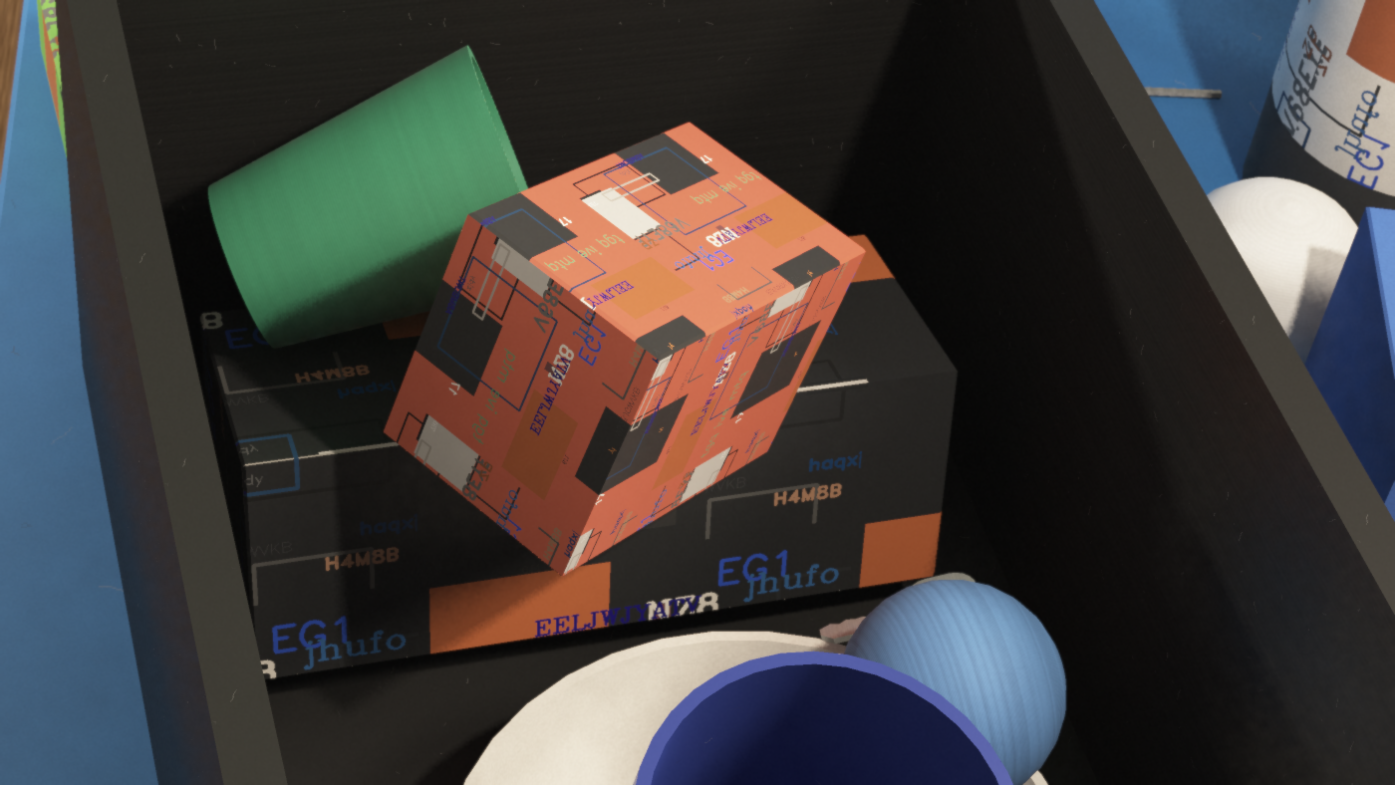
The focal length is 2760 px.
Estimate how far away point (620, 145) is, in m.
0.803
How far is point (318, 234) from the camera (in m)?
0.701
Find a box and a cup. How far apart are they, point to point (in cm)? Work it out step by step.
Box: at (619, 342), depth: about 62.9 cm
Cup: at (366, 205), depth: about 69.9 cm
Gap in the image plane: about 7.5 cm
Depth gap = 69.9 - 62.9 = 7.0 cm
Straight-line distance = sqrt(gap in the image plane^2 + depth gap^2) = sqrt(7.5^2 + 7.0^2) = 10.3 cm
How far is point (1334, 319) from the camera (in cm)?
80.8
